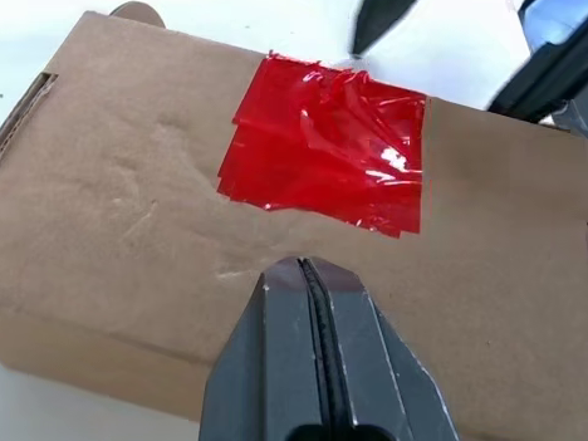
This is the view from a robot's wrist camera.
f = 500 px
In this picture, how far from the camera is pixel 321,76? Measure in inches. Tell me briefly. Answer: The range from the camera to pixel 321,76 is 6.0 in.
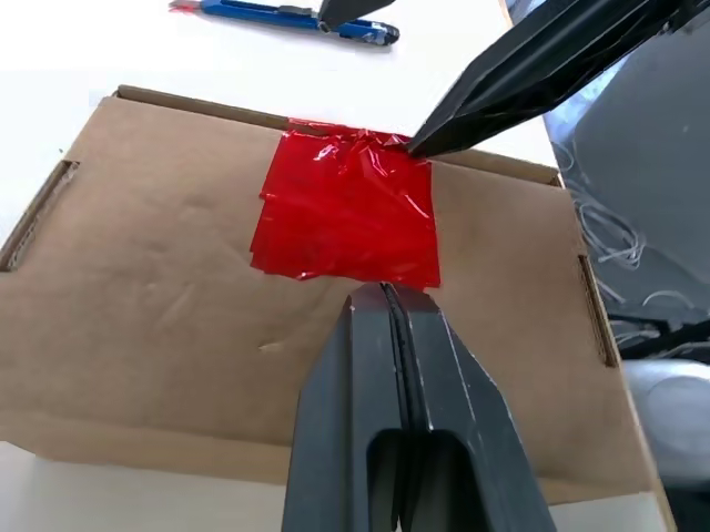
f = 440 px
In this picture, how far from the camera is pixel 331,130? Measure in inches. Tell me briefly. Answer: The range from the camera to pixel 331,130 is 5.6 in.
